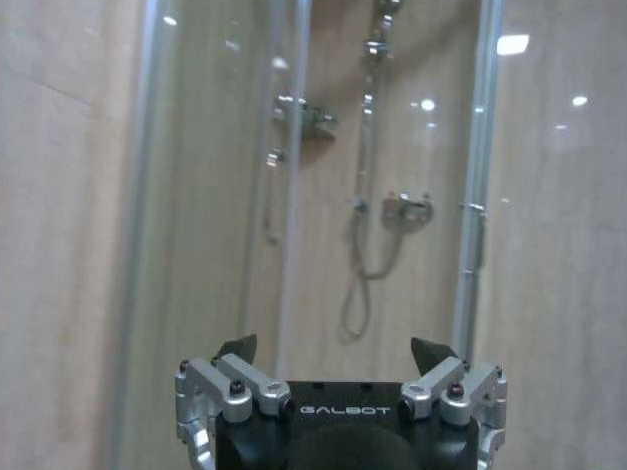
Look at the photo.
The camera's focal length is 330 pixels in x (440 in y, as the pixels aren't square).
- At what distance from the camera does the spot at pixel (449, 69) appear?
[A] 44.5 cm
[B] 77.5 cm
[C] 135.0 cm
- C
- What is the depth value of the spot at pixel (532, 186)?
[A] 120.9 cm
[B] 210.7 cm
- A
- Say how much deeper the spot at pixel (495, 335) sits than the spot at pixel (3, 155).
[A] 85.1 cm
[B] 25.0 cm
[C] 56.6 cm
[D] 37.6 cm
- C
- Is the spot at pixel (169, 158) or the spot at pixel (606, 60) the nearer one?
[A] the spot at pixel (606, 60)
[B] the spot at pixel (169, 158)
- B
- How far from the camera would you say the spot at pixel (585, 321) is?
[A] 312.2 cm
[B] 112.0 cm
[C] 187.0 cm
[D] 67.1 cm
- B
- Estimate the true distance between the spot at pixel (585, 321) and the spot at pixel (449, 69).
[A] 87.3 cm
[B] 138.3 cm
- A
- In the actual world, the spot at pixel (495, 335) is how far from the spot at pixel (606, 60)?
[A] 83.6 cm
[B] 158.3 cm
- A
